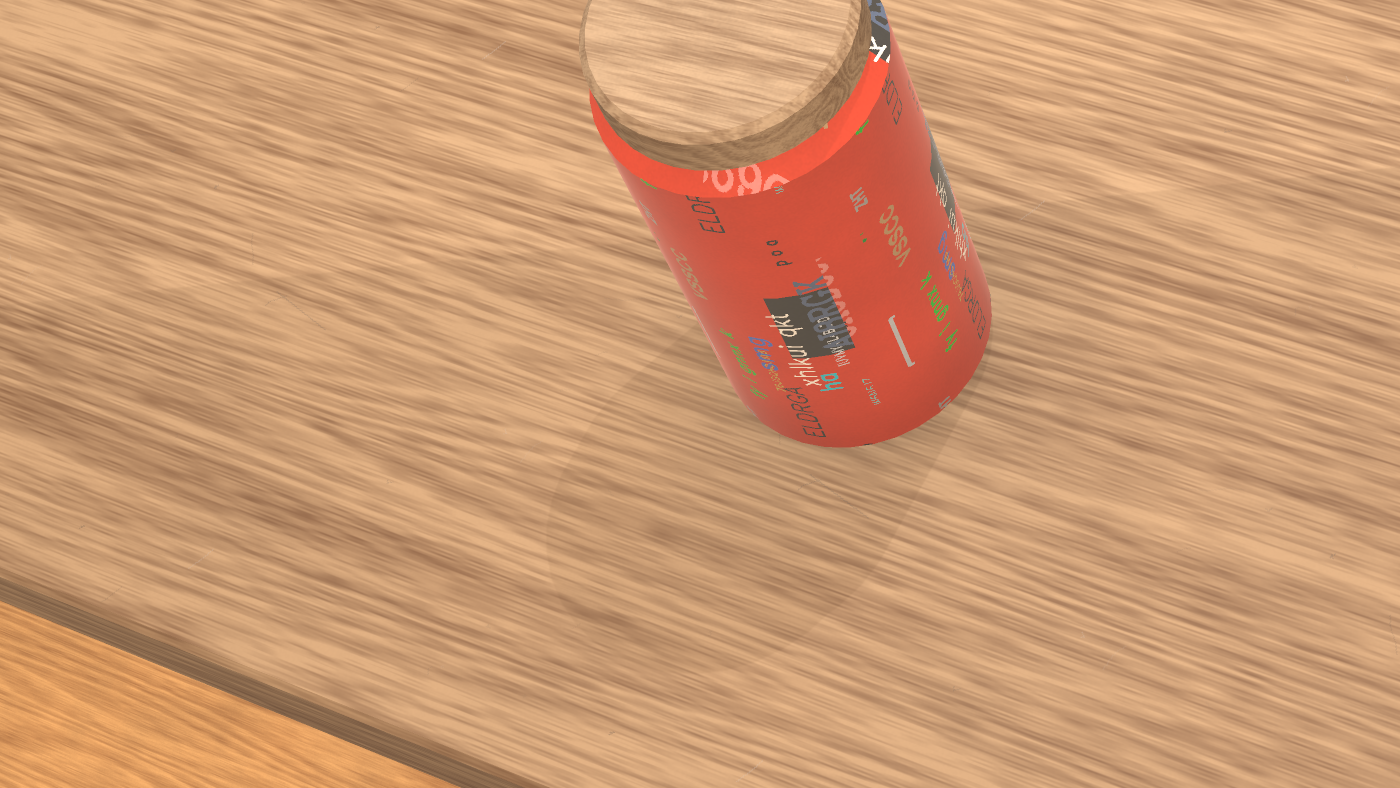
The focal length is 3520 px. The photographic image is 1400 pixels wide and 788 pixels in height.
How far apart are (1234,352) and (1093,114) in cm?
8.3

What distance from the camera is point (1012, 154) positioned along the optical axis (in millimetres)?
932

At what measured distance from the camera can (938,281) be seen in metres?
0.858

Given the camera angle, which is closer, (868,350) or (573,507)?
(868,350)

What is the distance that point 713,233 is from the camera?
0.808m

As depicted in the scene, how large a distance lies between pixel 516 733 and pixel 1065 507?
149mm

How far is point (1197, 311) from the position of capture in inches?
35.26

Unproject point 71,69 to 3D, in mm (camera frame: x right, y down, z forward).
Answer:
(-184, -95, 1031)

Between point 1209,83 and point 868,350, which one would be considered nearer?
point 868,350

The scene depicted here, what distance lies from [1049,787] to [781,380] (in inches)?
4.70

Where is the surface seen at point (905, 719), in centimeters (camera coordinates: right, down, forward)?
(5.0, 8.0, 86.3)

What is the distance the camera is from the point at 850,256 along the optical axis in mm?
822

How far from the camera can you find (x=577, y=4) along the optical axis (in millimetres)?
994

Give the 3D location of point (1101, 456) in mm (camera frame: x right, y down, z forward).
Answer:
(101, 16, 883)

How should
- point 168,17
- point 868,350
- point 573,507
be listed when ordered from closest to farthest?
point 868,350 → point 573,507 → point 168,17

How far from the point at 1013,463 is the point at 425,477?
158 millimetres

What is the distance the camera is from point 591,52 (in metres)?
0.796

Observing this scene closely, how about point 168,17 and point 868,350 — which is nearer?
point 868,350

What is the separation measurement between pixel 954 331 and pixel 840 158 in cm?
9.7

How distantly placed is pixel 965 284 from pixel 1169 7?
4.61 inches

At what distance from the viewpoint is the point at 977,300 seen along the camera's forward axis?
2.912 feet

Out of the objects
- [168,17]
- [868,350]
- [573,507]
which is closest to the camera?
[868,350]

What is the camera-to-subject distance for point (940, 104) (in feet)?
3.103
